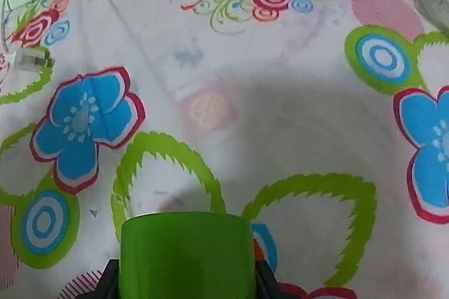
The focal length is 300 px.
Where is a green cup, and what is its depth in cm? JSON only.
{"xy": [187, 287], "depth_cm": 8.5}
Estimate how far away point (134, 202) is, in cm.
14.5
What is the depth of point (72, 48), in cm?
19.2
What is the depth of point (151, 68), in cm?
16.7
